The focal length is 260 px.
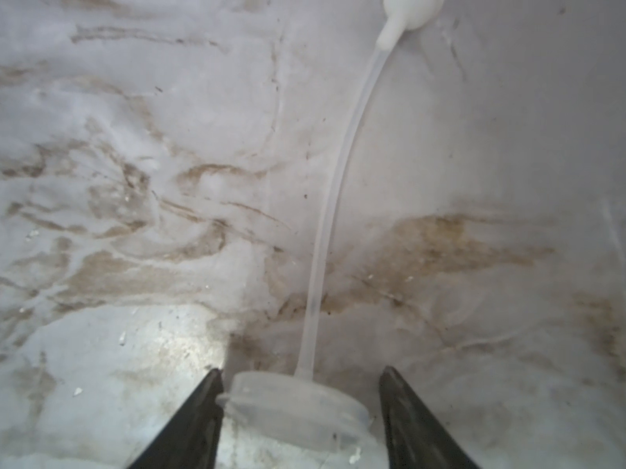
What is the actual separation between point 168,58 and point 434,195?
0.11 metres

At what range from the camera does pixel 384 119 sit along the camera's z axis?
0.09 metres

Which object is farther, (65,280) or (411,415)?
(65,280)

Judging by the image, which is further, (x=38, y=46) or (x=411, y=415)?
(x=38, y=46)

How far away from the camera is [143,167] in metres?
0.10

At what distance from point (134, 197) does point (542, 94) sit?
0.491 feet

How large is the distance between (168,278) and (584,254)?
0.495 feet

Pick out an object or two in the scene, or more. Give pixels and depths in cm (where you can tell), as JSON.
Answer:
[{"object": "thin straw", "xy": [333, 183], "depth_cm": 9.5}, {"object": "clear disc", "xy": [295, 406]}]

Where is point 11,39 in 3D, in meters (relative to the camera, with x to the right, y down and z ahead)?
(-0.112, -0.067, 0.092)

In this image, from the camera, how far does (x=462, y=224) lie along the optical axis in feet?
0.32

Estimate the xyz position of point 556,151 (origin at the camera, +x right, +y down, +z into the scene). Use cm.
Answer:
(8.5, -2.7, 9.5)

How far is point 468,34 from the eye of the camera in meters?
0.09

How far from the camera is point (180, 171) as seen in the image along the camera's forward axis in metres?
0.10

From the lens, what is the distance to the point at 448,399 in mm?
99

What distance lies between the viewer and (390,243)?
0.10 meters

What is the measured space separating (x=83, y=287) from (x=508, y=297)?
0.519ft

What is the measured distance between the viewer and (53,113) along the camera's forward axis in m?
0.09
